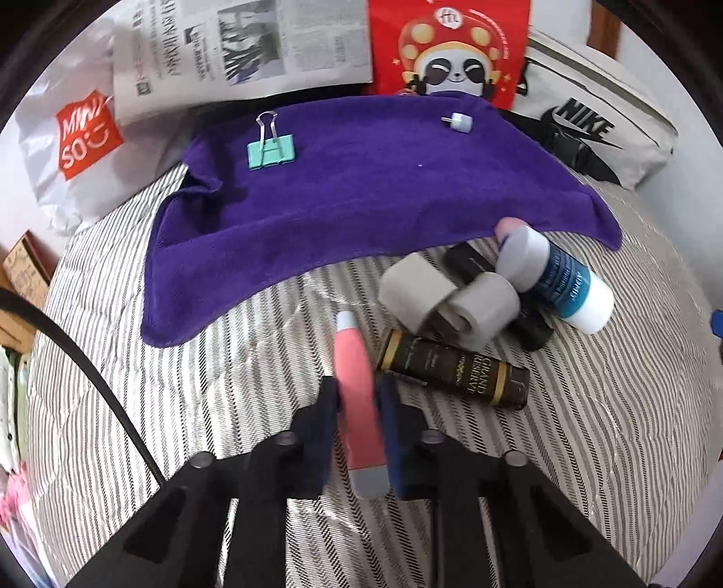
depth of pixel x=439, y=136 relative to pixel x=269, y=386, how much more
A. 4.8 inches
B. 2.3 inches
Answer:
A. 4.8 inches
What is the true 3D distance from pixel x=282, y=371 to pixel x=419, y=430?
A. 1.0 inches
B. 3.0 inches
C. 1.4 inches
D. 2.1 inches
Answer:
B. 3.0 inches
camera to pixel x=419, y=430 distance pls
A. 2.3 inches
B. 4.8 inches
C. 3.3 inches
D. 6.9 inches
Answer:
C. 3.3 inches
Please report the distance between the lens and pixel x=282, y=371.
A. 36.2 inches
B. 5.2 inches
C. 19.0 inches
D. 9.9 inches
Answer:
B. 5.2 inches
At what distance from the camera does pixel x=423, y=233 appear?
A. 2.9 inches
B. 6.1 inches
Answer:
B. 6.1 inches
